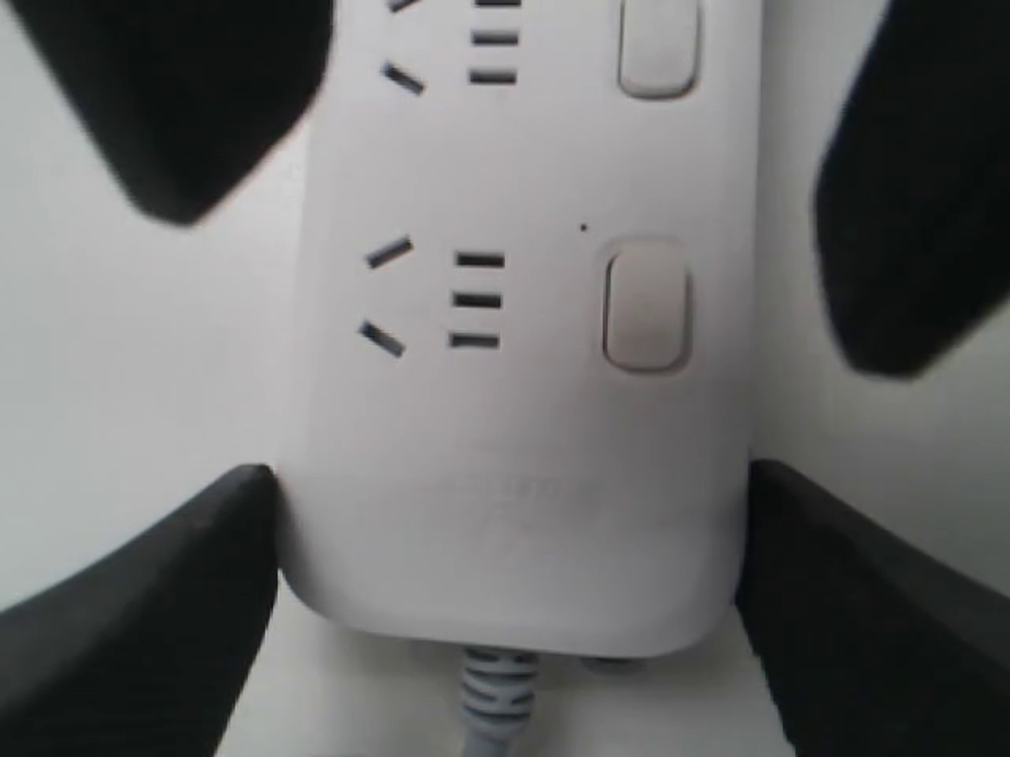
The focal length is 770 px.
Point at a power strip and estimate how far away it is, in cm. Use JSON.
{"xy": [513, 464], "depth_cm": 11.1}
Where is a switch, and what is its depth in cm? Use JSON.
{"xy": [660, 32], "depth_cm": 12.0}
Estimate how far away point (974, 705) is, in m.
0.067
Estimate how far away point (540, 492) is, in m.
0.110
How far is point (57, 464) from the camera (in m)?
0.147
